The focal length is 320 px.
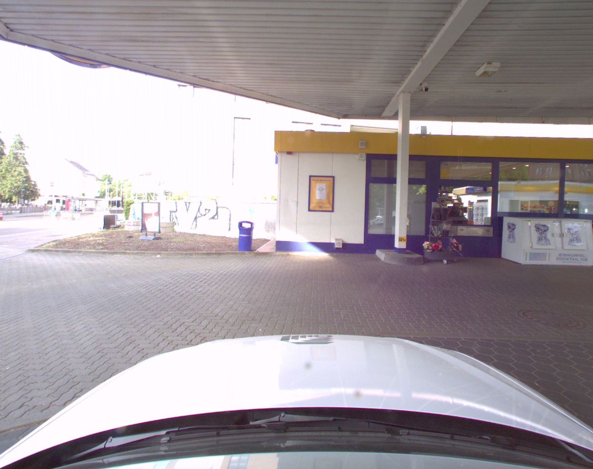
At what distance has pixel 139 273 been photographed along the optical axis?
735 cm

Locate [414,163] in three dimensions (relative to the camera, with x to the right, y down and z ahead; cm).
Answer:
(351, -208, 917)

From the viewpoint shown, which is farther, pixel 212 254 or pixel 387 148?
pixel 212 254

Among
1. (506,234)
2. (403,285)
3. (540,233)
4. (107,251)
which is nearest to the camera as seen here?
(403,285)

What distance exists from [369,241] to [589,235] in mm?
5617

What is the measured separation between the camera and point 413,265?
25.4ft

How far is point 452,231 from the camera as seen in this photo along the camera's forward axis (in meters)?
9.16

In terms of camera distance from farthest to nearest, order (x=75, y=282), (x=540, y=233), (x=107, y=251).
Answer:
(x=107, y=251), (x=540, y=233), (x=75, y=282)

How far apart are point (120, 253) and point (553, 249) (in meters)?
12.3

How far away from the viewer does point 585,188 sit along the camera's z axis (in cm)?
1317

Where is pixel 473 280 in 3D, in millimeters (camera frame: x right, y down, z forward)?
(3654, 921, 6538)

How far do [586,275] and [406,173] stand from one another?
474 centimetres

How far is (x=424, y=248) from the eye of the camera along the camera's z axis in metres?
8.20

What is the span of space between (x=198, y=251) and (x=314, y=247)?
3.50 m

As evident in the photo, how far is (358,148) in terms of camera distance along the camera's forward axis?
898 centimetres

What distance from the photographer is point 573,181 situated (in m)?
13.7

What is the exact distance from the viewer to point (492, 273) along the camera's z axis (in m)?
7.11

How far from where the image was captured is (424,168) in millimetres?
9152

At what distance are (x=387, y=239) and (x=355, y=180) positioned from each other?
1973 mm

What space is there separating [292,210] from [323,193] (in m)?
1.02

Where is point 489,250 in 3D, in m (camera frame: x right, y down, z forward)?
(5.64, 0.43, 9.18)

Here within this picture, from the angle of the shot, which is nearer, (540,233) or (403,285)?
(403,285)

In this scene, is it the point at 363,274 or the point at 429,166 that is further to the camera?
the point at 429,166
